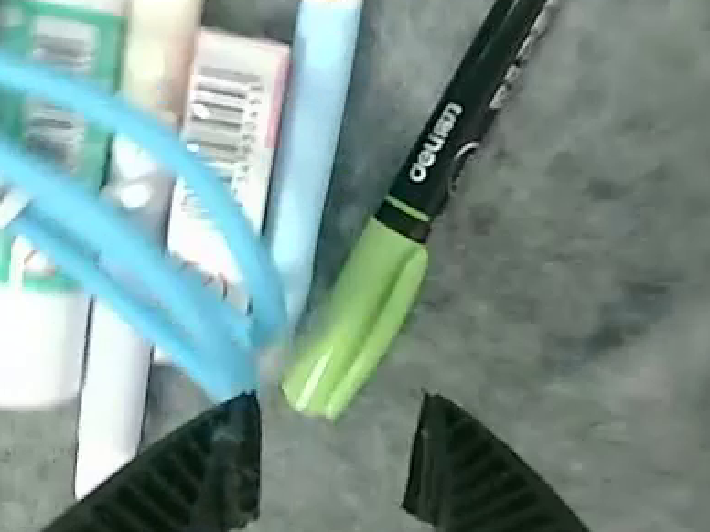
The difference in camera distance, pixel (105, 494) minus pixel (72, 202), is -2.3 cm.
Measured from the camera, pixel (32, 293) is 14.1 cm away.
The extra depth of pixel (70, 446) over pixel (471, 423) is 4.3 cm.
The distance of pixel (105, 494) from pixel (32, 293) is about 5.1 cm.
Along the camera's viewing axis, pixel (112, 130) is 12.9 cm out.
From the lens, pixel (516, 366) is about 16.9 cm away.
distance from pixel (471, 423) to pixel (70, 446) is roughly 8.8 cm
